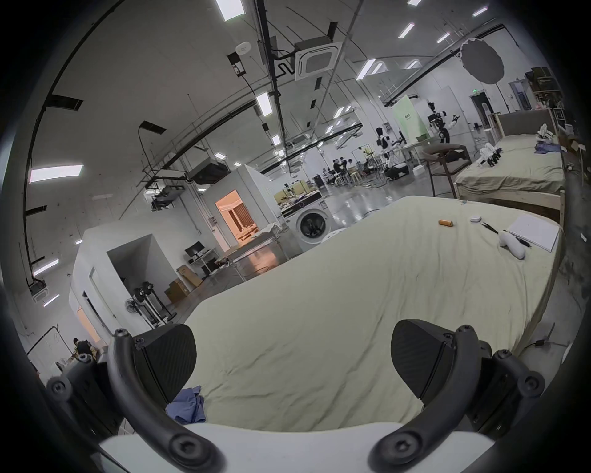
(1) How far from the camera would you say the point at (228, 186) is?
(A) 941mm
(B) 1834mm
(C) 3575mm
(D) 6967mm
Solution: D
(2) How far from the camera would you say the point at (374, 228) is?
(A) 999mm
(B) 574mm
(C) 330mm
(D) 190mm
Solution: A
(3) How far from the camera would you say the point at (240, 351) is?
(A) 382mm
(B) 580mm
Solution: B
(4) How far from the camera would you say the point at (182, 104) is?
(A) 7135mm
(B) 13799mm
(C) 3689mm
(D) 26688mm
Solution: C
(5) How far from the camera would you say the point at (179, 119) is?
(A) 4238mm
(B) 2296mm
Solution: A
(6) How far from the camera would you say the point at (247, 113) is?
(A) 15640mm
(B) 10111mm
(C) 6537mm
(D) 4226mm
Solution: C
